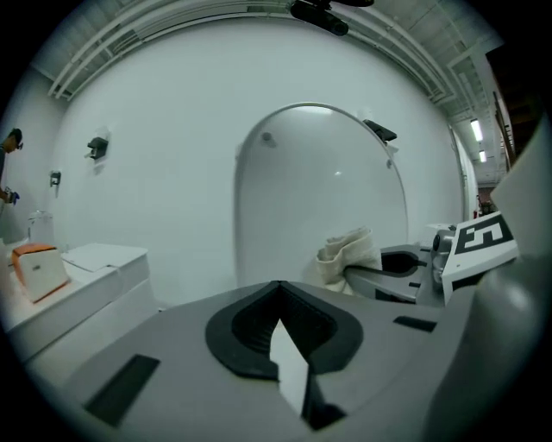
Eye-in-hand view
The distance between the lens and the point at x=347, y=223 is 224 mm.
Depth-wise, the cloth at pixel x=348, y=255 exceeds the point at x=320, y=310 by 82 mm.
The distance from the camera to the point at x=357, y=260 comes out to 138 mm.
